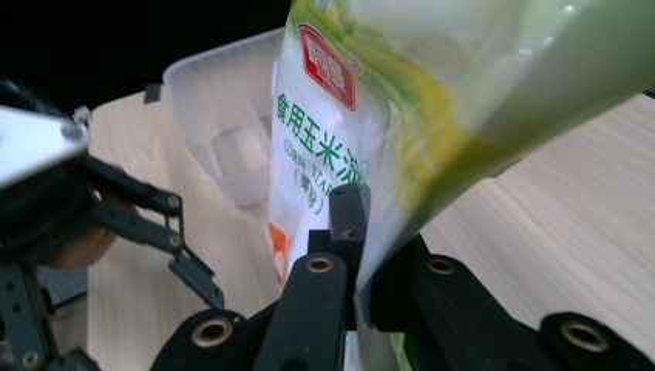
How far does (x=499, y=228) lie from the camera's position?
28.6 centimetres

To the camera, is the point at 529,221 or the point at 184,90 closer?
the point at 529,221

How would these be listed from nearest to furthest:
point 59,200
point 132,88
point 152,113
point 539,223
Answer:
point 59,200 → point 539,223 → point 152,113 → point 132,88

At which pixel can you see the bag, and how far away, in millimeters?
[323,152], 128 millimeters

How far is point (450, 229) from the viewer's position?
0.290 meters

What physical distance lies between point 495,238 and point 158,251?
29.6 cm

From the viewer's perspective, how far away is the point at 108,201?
195 mm

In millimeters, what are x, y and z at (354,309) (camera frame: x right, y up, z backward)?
(6, -29, -79)

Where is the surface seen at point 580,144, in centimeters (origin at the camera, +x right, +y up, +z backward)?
(25.8, 4.2, -33.9)

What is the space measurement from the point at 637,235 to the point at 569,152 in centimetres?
9.9

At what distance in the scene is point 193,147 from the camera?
11.27 inches

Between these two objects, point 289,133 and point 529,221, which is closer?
point 289,133

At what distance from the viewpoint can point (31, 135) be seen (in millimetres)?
147

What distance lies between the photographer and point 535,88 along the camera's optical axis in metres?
0.049

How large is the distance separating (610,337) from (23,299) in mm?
209

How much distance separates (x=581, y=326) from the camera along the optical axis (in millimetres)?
55

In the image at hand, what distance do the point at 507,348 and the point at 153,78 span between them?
3.150ft

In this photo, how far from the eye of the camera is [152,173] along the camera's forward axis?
37.1cm
